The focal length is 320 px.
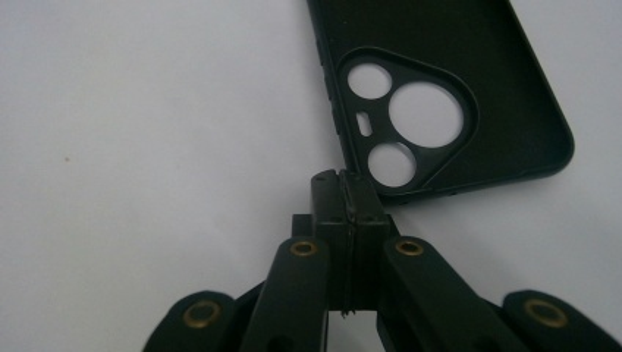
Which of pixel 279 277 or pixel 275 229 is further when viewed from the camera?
pixel 275 229

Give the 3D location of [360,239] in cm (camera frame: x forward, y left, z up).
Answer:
(6.8, -1.1, -1.4)

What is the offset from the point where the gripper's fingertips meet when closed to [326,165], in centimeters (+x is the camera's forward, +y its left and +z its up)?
(0.6, 0.3, 1.1)

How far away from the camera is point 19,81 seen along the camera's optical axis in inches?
5.07

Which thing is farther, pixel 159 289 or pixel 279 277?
pixel 159 289

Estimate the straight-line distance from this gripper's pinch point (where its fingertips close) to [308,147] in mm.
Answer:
22

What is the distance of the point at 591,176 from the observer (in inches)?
4.65

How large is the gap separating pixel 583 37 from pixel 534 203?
0.080 metres

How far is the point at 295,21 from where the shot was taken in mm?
137

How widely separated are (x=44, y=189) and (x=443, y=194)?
14.4cm

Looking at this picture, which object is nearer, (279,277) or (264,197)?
(279,277)

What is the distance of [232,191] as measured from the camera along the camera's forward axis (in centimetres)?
11.6

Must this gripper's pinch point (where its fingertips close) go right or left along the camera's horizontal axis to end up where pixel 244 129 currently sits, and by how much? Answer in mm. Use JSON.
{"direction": "left", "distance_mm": 34}

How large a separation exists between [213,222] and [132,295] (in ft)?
0.116

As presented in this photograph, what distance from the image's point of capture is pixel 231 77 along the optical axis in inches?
5.10

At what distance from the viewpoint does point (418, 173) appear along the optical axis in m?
0.106

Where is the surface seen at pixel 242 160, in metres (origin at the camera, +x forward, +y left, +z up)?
(0.120, 0.025, 0.006)

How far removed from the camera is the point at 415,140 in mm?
121

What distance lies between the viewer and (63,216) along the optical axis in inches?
4.47

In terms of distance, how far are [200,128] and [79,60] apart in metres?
0.061

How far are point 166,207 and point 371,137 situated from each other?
0.077m

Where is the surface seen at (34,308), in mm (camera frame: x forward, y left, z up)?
(105, 91, -44)

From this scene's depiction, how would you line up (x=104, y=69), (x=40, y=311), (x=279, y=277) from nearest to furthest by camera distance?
(x=279, y=277), (x=40, y=311), (x=104, y=69)

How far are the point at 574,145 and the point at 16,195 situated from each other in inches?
8.17

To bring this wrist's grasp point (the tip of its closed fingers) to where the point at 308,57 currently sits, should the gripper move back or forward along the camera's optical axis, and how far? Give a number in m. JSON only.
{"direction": "forward", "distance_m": 0.020}

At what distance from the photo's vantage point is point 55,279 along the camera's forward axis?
10.8 centimetres

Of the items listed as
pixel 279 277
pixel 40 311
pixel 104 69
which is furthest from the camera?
pixel 104 69
